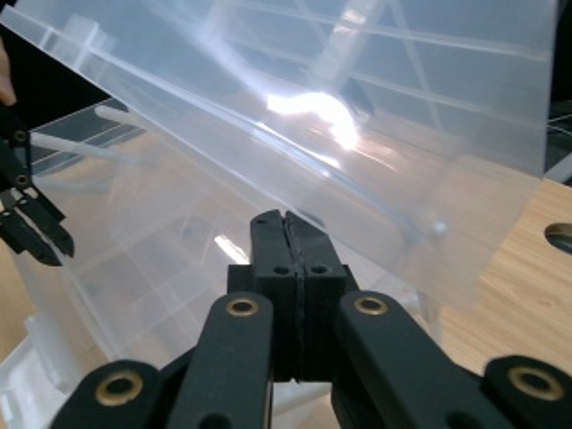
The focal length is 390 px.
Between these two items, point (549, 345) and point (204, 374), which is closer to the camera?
point (204, 374)

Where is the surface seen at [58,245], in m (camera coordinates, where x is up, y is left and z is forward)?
(-0.018, 0.129, 0.208)

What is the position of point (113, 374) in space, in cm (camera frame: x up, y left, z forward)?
(-2.3, 2.5, 5.4)

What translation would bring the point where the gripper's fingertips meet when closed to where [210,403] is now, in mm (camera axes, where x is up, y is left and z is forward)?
(-17, 8, -65)

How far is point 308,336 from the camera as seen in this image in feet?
0.263

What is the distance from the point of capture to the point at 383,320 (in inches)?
2.61

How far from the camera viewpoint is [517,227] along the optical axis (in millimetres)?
425

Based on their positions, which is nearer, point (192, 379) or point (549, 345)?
point (192, 379)

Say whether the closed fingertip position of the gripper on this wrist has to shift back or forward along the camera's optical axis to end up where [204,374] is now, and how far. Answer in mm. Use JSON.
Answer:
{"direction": "back", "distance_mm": 61}

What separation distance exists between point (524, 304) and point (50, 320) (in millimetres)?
380

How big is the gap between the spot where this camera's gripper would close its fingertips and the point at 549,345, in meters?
0.317

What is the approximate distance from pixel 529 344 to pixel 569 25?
1846mm

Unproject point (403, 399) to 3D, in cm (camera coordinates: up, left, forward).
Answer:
(-2.3, -1.4, 4.9)

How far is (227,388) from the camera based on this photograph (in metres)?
0.050

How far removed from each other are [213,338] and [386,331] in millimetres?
27

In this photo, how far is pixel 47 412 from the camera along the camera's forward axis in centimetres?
22.4

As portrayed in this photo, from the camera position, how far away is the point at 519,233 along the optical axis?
0.420m

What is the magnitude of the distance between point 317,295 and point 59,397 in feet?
0.749

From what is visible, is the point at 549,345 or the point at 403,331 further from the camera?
the point at 549,345

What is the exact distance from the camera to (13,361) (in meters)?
0.251

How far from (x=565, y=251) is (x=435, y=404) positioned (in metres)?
0.444

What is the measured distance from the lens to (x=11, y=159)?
0.193m

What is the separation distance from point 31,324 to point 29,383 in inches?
1.59

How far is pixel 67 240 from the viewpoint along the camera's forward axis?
21.1cm
